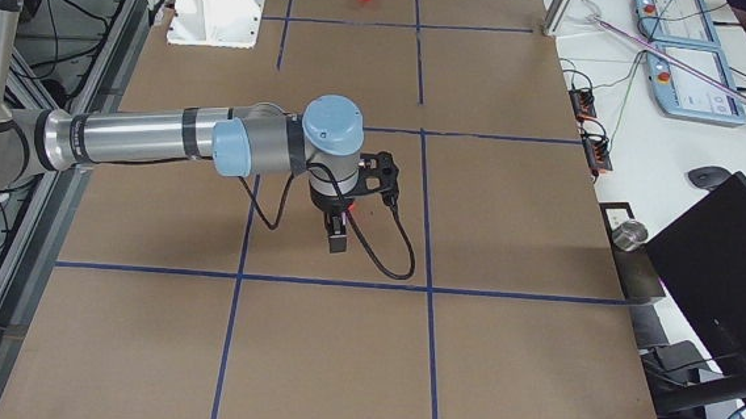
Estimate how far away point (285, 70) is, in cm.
136.1
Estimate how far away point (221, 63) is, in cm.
137.9
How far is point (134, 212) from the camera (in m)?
1.110
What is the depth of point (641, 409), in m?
0.883
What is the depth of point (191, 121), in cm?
73.1
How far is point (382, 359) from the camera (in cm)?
93.2
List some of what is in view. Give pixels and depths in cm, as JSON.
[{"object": "black monitor", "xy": [704, 262], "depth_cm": 85.6}, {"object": "reacher grabber stick", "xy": [598, 17], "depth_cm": 164.8}, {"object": "metal cup", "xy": [627, 237], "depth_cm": 108.4}, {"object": "orange connector modules", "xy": [595, 146], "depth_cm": 129.3}, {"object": "black computer mouse", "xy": [708, 177], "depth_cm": 125.9}]
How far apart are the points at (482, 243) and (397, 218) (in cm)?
19.3
